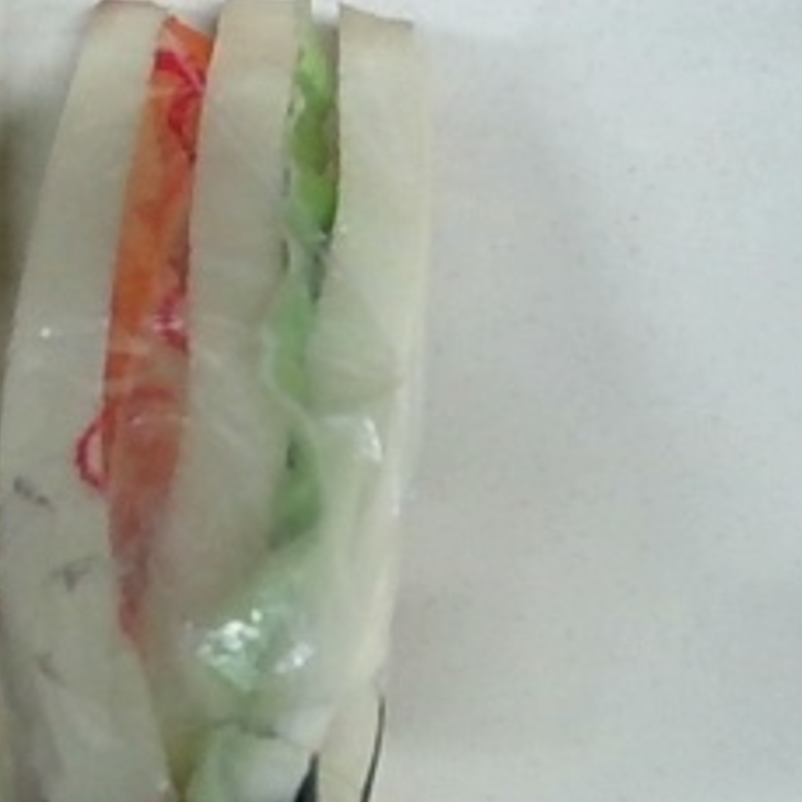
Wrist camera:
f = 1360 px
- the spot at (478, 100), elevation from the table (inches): 0.0
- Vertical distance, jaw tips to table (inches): 2.7
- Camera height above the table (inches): 8.5
